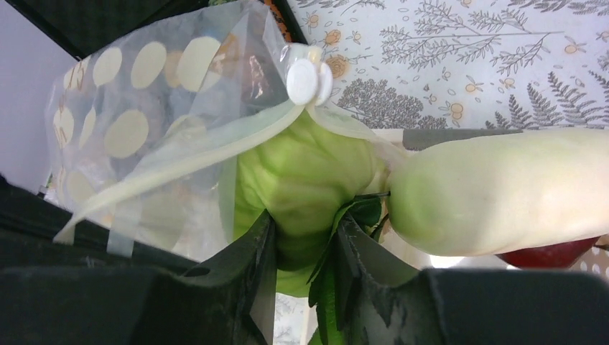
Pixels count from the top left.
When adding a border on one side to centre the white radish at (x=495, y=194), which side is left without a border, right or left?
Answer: Left
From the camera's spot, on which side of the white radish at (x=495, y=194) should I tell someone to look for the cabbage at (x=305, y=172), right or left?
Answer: Left
